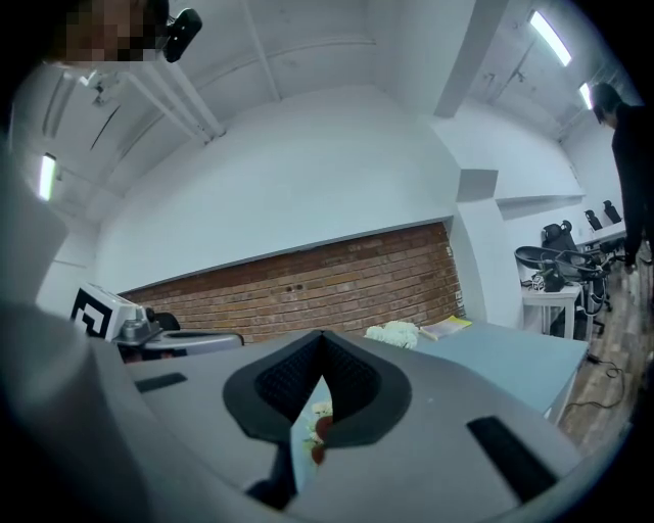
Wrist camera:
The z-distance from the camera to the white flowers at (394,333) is 34.7cm.
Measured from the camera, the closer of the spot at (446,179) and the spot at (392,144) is the spot at (446,179).
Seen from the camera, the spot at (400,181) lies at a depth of 87.8cm.
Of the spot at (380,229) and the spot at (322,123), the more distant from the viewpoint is the spot at (322,123).
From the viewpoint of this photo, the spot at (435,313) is 84.2cm away.
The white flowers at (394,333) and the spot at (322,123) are 147.6cm apart.
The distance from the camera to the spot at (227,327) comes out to 95.4cm.
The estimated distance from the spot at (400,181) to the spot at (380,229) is 36.9cm.
